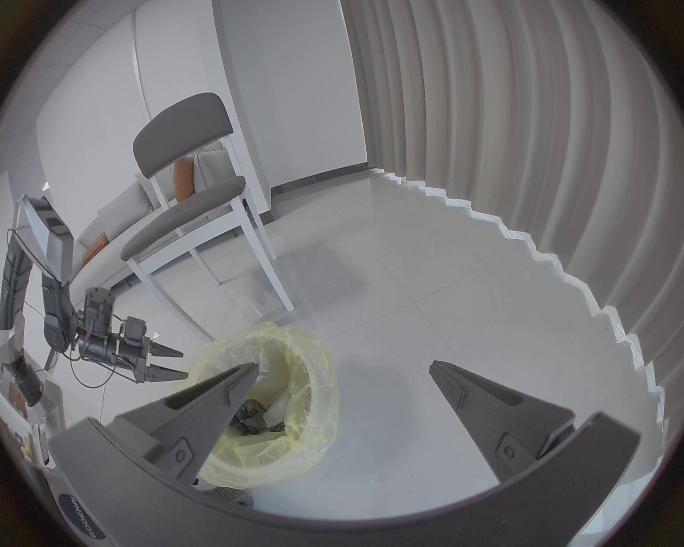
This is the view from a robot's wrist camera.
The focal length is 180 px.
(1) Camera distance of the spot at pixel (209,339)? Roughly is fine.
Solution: about 56cm
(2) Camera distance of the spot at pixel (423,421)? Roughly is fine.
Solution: about 33cm
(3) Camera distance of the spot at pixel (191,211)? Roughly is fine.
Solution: about 33cm
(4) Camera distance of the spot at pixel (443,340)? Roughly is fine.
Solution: about 47cm
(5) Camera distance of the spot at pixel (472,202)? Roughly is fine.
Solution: about 90cm
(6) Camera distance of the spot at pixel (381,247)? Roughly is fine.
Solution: about 84cm
